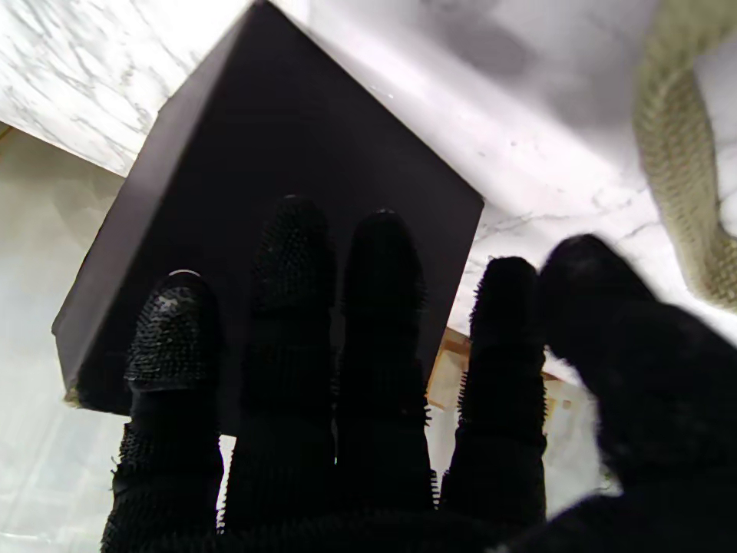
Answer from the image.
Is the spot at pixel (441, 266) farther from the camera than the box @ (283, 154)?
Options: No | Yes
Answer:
Yes
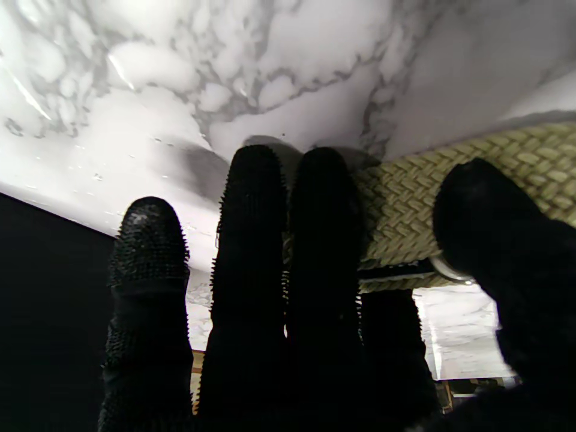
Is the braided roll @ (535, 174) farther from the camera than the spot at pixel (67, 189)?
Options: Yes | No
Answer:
No
